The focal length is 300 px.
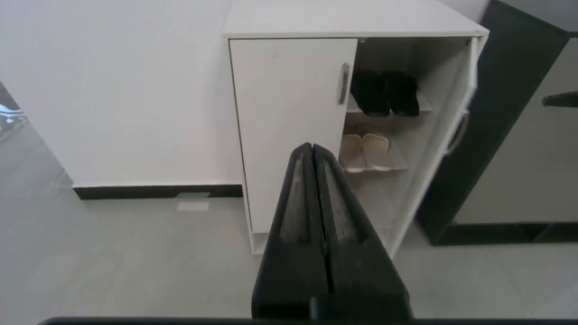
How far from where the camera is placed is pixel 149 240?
1211mm

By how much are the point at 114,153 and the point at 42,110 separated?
270mm

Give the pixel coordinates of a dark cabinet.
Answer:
[534,107]

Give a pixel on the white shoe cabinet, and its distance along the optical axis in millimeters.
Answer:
(351, 16), 678 millimeters

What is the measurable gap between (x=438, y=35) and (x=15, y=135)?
2.187m

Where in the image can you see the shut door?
(284, 126)

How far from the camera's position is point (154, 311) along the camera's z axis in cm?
97.2

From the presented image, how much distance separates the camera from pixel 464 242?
123.1 centimetres

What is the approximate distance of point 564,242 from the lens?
124.5 centimetres

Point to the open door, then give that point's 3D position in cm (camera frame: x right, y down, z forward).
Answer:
(470,90), at (44.1, -18.2, 69.8)

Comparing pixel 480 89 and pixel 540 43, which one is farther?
pixel 480 89

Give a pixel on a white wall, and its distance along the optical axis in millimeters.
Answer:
(109, 90), 1006 millimeters

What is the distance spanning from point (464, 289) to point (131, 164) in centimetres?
141.5

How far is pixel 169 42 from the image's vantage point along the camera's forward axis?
0.912 m

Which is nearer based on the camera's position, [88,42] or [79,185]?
[88,42]

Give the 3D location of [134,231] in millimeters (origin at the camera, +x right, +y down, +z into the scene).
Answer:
(-651, 278, 1241)

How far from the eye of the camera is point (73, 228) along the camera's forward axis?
48.91 inches

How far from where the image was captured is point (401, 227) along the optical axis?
1.087 m

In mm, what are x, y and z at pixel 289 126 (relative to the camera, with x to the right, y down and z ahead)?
(5, -102, 761)

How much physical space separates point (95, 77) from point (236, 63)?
2.104ft

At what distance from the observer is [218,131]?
3.785 feet
